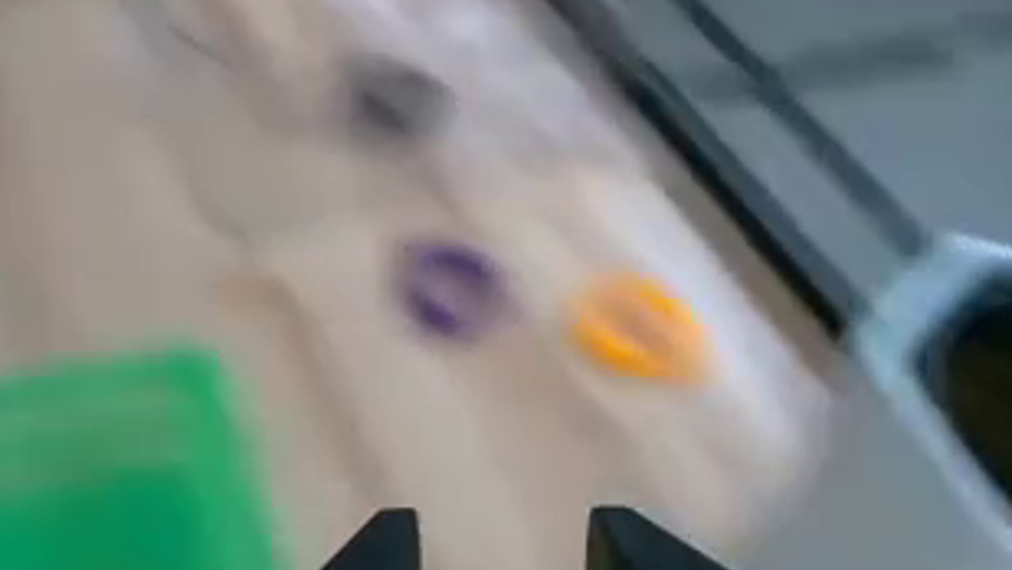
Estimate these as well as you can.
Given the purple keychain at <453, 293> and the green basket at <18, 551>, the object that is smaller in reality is the purple keychain.
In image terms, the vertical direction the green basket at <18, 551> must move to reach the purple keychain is up.
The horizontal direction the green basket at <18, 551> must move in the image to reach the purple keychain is right.
